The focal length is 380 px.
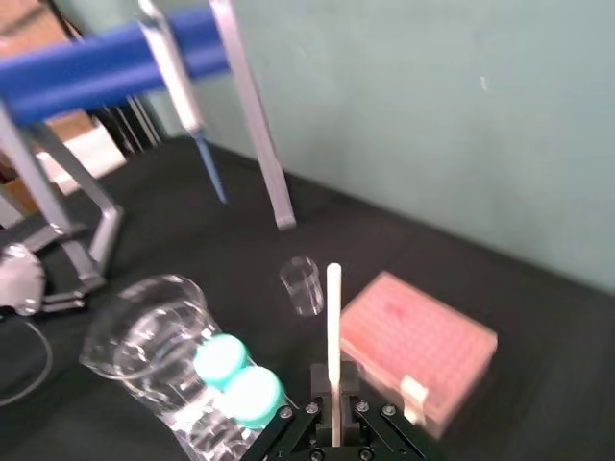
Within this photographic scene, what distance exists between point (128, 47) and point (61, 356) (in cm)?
36.4

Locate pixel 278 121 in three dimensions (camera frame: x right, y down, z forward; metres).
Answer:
(-0.091, -0.320, 1.048)

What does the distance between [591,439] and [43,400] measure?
0.51m

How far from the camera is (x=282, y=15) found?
0.80m

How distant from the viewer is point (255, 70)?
3.208ft

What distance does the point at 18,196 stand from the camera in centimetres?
188.1

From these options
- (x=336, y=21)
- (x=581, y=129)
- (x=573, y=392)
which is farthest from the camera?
(x=336, y=21)

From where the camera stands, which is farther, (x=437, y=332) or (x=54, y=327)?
(x=54, y=327)

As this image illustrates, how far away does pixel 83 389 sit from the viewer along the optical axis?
15.79 inches

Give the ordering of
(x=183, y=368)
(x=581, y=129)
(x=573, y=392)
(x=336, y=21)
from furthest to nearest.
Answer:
(x=336, y=21) → (x=581, y=129) → (x=573, y=392) → (x=183, y=368)

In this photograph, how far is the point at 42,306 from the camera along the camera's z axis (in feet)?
1.19

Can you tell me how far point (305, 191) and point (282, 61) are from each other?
0.46m

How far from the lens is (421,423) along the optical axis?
0.983ft

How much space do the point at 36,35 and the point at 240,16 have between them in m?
1.03

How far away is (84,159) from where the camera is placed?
1.58m

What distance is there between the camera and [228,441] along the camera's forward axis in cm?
29.6

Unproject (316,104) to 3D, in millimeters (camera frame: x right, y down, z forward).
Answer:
(13, -317, 902)

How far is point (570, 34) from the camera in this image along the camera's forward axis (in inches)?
19.26

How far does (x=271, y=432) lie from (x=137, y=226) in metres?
0.56

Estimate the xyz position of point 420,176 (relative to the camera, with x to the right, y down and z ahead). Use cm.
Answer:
(23.7, -13.1, 82.1)

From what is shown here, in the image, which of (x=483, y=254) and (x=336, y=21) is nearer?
(x=483, y=254)

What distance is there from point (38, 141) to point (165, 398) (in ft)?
1.29

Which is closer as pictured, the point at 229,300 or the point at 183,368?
the point at 183,368
